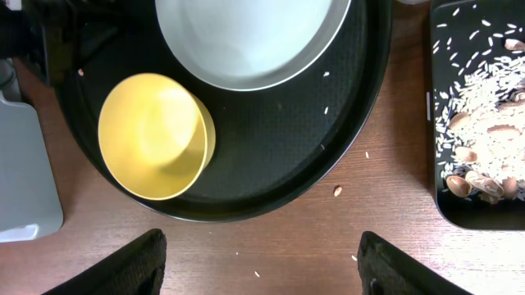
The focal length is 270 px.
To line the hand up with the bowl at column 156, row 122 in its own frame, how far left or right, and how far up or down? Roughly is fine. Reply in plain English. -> Move 117 mm left and 27 mm down.
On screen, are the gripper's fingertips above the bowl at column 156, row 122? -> No.
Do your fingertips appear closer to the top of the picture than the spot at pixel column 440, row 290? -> Yes.
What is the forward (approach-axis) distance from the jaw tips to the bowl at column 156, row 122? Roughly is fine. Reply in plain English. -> 207 mm in the pointing direction.
